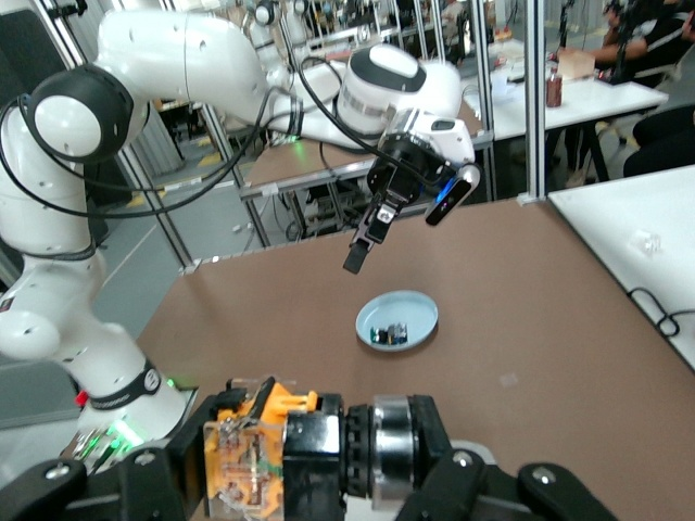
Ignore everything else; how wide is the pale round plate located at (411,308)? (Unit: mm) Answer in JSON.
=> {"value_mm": 181}
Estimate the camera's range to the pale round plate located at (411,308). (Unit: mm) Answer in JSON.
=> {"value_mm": 978}
